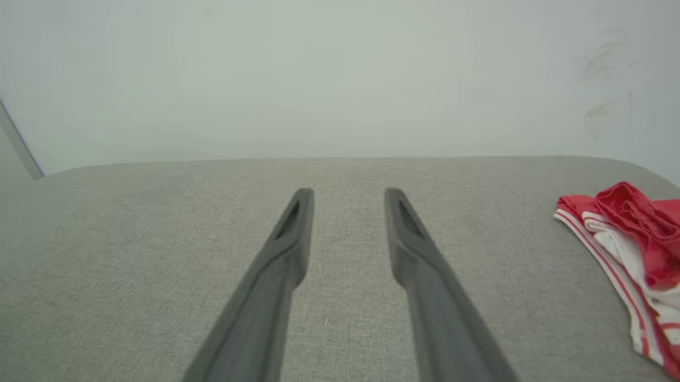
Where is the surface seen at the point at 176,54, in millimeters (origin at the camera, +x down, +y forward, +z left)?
(-297, 637, 354)

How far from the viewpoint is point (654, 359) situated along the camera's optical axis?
177 millimetres

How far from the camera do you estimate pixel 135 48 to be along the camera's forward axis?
2.132 ft

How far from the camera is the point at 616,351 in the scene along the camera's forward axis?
0.188 metres

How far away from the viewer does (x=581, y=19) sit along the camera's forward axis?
1.556 feet

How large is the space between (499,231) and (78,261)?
434mm

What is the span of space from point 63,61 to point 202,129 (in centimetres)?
38.4

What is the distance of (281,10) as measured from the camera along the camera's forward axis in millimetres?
556

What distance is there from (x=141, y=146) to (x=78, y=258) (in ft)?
1.820

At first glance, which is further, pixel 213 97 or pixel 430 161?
pixel 213 97

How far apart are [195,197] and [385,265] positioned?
28.2 cm

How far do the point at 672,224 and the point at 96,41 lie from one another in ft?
3.234

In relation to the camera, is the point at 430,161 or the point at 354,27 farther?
the point at 354,27

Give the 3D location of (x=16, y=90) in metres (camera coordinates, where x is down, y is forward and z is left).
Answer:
(-0.273, 0.777, 0.880)

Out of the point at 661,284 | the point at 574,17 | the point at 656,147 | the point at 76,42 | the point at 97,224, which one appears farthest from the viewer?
the point at 76,42

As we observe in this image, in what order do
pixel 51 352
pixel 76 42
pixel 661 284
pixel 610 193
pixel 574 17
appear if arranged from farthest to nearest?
1. pixel 76 42
2. pixel 574 17
3. pixel 610 193
4. pixel 51 352
5. pixel 661 284

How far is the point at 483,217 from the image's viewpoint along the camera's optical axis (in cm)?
31.3

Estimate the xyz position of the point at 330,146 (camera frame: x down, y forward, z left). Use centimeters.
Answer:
(-10.3, 67.3, 2.2)

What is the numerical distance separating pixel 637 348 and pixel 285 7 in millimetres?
653

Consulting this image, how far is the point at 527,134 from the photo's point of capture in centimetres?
58.4

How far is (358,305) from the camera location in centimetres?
23.5

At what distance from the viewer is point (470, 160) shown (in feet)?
1.473

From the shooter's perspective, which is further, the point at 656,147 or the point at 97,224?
the point at 656,147
